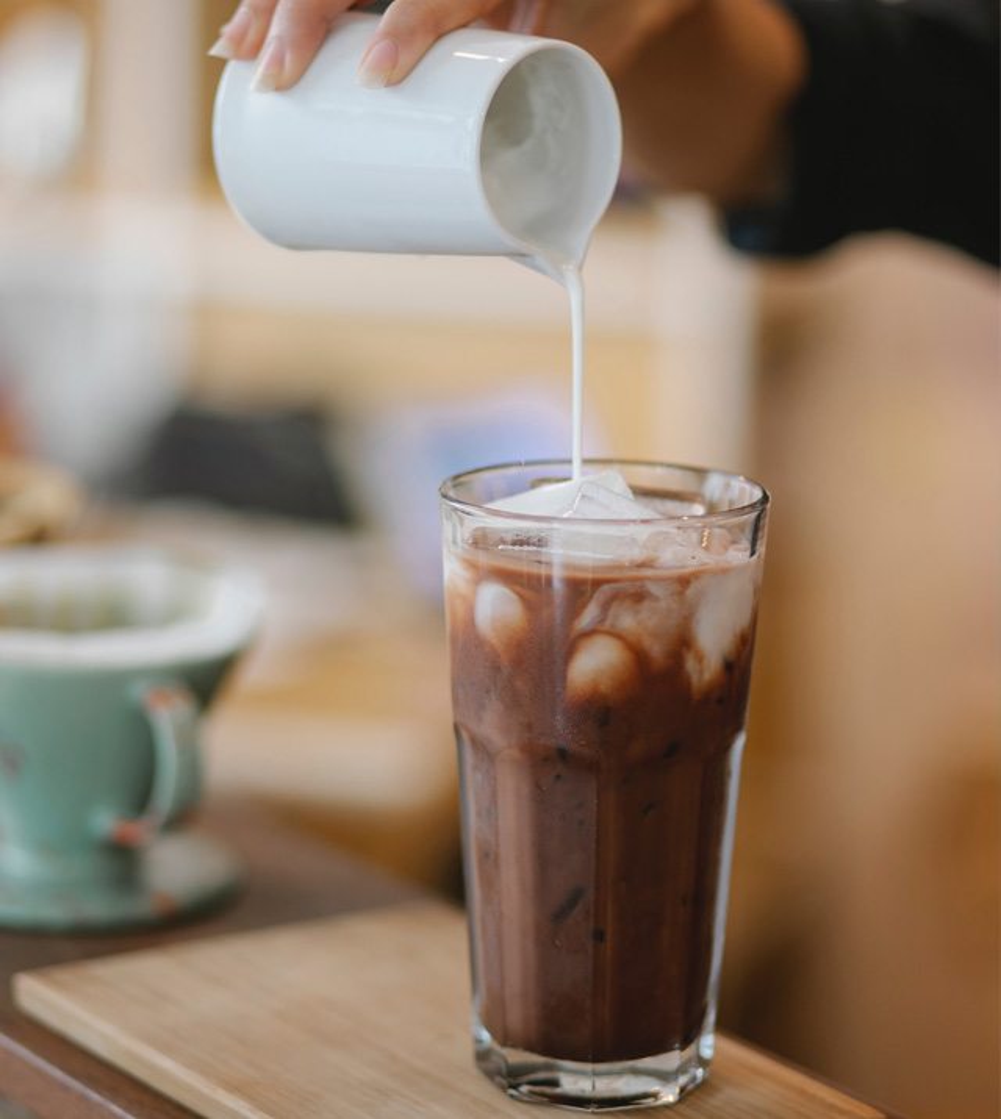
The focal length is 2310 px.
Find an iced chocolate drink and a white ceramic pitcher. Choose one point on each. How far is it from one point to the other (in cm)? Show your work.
Iced chocolate drink: at (598, 765), depth ≈ 57.1 cm
White ceramic pitcher: at (427, 149), depth ≈ 57.5 cm
Offset in the image plane ≈ 15.9 cm
Depth offset = 57.5 - 57.1 = 0.4 cm
Total distance = √(offset in the image plane² + depth offset²) = √(15.9² + 0.4²) = 15.9 cm
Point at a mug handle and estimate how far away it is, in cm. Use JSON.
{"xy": [166, 765], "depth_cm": 69.9}
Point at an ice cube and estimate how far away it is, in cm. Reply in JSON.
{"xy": [562, 494], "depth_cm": 58.1}
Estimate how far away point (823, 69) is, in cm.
88.1
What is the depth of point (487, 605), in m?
0.573
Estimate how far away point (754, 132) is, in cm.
88.5
